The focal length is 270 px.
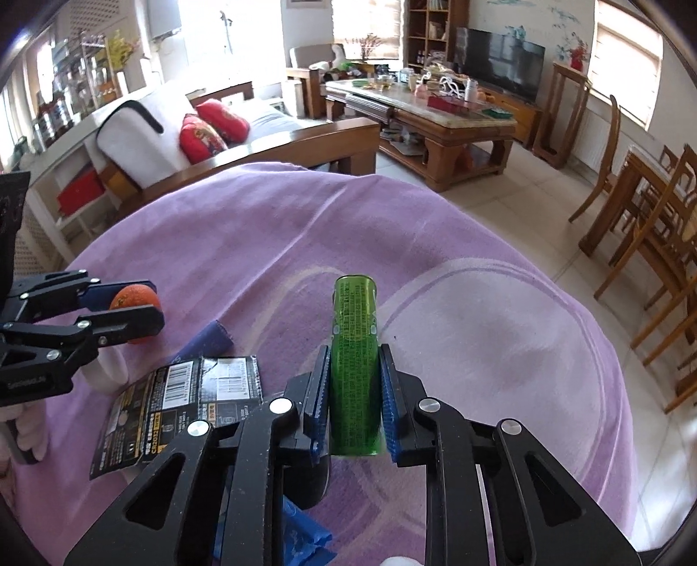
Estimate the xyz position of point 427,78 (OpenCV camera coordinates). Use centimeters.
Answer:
(58.0, -158.8, 149.0)

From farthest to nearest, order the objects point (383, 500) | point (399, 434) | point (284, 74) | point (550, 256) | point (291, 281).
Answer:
point (284, 74), point (550, 256), point (291, 281), point (383, 500), point (399, 434)

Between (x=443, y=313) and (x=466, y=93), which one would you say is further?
(x=466, y=93)

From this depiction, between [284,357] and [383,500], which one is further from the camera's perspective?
[284,357]

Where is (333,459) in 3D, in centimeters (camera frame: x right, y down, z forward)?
(-0.7, 7.4, 10.3)

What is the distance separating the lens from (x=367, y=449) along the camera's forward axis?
0.290ft

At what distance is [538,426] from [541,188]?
7.303ft

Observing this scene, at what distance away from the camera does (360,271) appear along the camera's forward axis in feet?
0.523

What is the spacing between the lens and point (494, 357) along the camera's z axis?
12.2cm

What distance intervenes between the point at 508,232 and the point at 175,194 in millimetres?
1491

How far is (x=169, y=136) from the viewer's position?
0.646 metres

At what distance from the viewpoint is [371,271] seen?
0.159m

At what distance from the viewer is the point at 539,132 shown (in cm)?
187.5

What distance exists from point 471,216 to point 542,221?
0.554m

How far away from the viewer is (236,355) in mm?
133

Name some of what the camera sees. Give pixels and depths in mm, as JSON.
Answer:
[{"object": "green pack", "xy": [354, 331], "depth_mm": 109}, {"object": "blue wrapper", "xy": [209, 344], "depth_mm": 131}, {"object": "black battery card package", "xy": [174, 392], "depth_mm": 105}, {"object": "purple cloth", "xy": [479, 327], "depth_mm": 132}]

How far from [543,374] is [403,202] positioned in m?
0.149

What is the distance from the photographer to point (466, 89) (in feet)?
4.124
